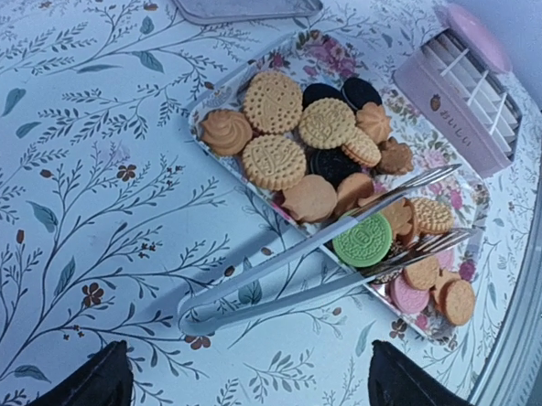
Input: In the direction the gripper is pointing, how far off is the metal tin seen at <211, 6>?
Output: In the gripper's forward direction, the gap from the tips to the metal tin seen at <211, 6> measures 30.2 centimetres.
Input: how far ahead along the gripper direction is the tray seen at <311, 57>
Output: The forward offset of the tray seen at <311, 57> from the gripper's fingertips along the approach axis is 28.3 centimetres.
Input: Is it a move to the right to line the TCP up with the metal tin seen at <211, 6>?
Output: No.
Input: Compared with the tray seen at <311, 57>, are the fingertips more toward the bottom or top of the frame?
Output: The fingertips are nearer the bottom of the frame than the tray seen at <311, 57>.
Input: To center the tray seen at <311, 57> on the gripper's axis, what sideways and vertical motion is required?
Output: To line the gripper up with the tray seen at <311, 57> in its own frame, it should move 6.6 centimetres to the right and 9.8 centimetres up.
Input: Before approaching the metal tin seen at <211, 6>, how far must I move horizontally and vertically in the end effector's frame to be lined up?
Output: To line the gripper up with the metal tin seen at <211, 6> in its own frame, it should move 4.3 centimetres to the left and 15.7 centimetres up.
